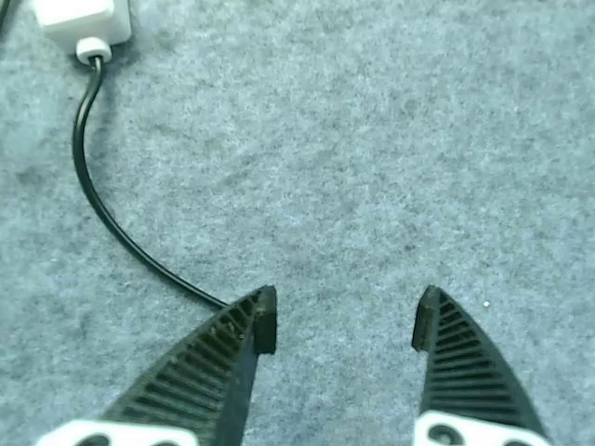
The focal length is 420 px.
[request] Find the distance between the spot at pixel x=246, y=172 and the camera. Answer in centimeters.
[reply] About 15.8 centimetres.
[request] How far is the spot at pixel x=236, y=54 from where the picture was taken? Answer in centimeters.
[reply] About 16.7 centimetres.
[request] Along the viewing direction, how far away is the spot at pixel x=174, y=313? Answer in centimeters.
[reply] About 14.8 centimetres.
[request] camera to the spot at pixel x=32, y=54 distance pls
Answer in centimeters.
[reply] About 16.3 centimetres.
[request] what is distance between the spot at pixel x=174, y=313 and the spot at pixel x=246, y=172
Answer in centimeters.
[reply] About 5.7 centimetres.
